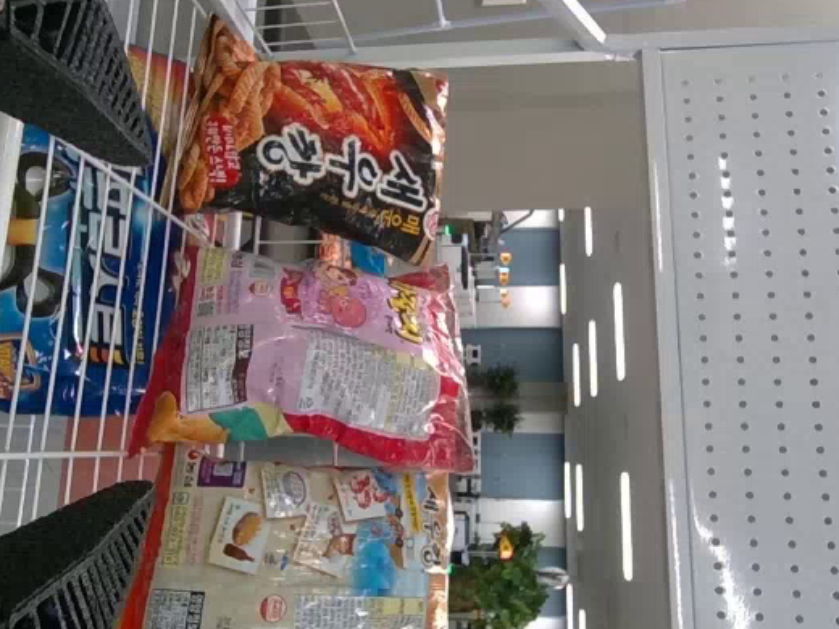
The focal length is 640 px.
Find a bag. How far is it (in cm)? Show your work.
Pixel: (320, 349)
Edge pixels: (161, 349), (462, 366)
Size in pixels = √((462 - 161)² + (366 - 349)²) = 301 px
True size ≈ 20.4 cm
Distance from the camera = focal length · true size / size in pixels = 640 · 20.4 / 301 = 43.4 cm
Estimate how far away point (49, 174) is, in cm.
42.1
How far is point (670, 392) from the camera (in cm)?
45.4
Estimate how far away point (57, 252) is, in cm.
42.7
